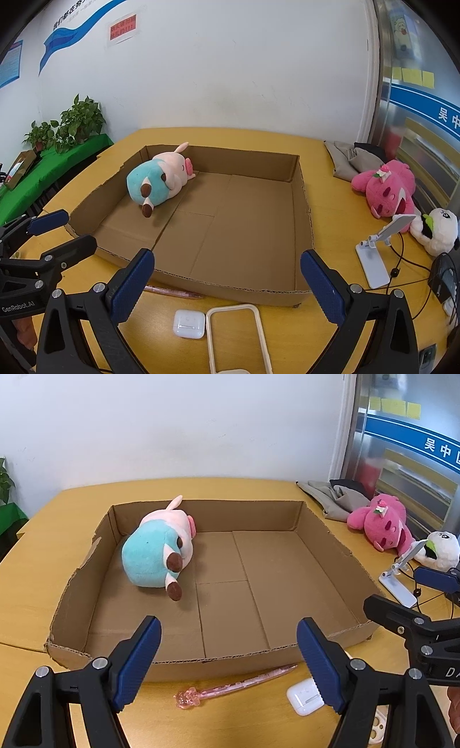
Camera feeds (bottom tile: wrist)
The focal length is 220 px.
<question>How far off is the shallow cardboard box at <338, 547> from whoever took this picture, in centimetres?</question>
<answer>about 36.9 centimetres</answer>
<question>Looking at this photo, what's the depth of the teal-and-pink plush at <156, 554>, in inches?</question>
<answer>about 11.1 inches</answer>
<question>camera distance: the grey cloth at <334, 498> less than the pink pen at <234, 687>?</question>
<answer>no</answer>
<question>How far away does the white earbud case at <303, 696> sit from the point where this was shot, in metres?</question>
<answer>about 0.207 metres</answer>
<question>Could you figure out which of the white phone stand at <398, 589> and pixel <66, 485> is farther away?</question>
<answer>pixel <66, 485></answer>
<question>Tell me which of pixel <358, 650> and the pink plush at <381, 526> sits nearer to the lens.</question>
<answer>pixel <358, 650></answer>
